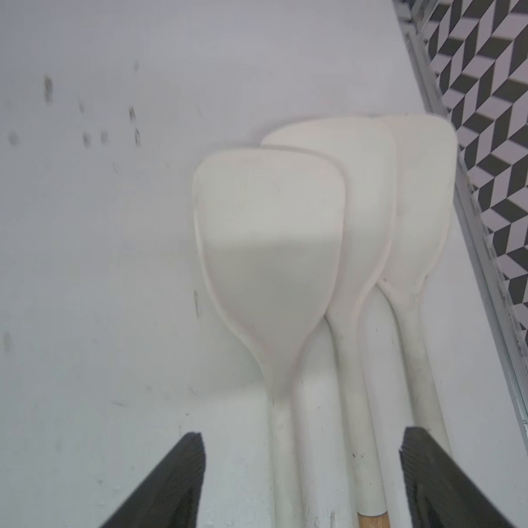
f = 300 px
lateral gap from the fingertips to the spatula at (270, 232) (meters; use signs: + is right) = -0.009
EE vertical move in image to aim at the spatula at (270, 232) = up
forward gap from the jaw tips along the approach axis to the spatula at (270, 232) (meters) = 0.125
